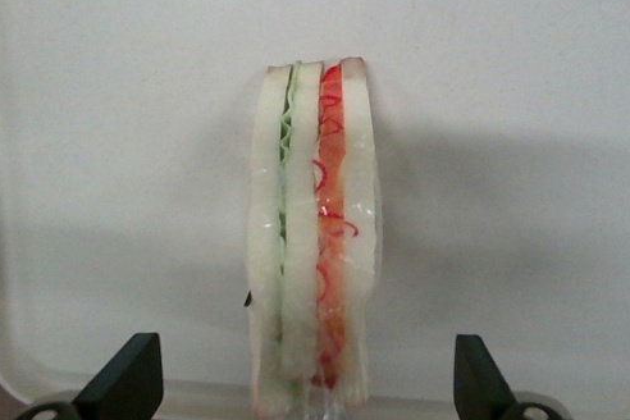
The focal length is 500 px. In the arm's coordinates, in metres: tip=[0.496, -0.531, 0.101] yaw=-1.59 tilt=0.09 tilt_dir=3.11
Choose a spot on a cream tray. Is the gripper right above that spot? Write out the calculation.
Cream tray: at (549, 99)
Going straight down, the gripper lands at: (314, 326)
Offset right in the picture ~ 0.111 m
Offset up in the picture ~ 0.068 m
Picture right, in the arm's axes = (cos(yaw), sin(yaw)) = (cos(-1.59), sin(-1.59)) = (-0.019, -1.000)
Picture up, in the arm's axes = (-sin(yaw), cos(yaw)) = (1.000, -0.019)
Move = offset right * picture right + offset up * picture up = 0.111 * (-0.019, -1.000) + 0.068 * (1.000, -0.019) = (0.066, -0.112) m
New position = tip + move = (0.496, -0.531) + (0.066, -0.112) = (0.562, -0.643) m
Distance to move = sqrt(0.066**2 + (-0.112)**2) = 0.130 m
Lined up (within 0.02 m)? 0.130 >= 0.02, so no
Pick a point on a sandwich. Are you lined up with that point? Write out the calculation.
Sandwich: at (316, 240)
Going straight down, the gripper lands at: (314, 326)
Offset right in the picture ~ 0.001 m
Offset up in the picture ~ 0.027 m
Picture right, in the arm's axes = (cos(yaw), sin(yaw)) = (cos(-1.59), sin(-1.59)) = (-0.019, -1.000)
Picture up, in the arm's axes = (-sin(yaw), cos(yaw)) = (1.000, -0.019)
Move = offset right * picture right + offset up * picture up = 0.001 * (-0.019, -1.000) + 0.027 * (1.000, -0.019) = (0.027, -0.002) m
New position = tip + move = (0.496, -0.531) + (0.027, -0.002) = (0.523, -0.533) m
Distance to move = sqrt(0.027**2 + (-0.002)**2) = 0.027 m
Lined up (within 0.02 m)? 0.027 >= 0.02, so no
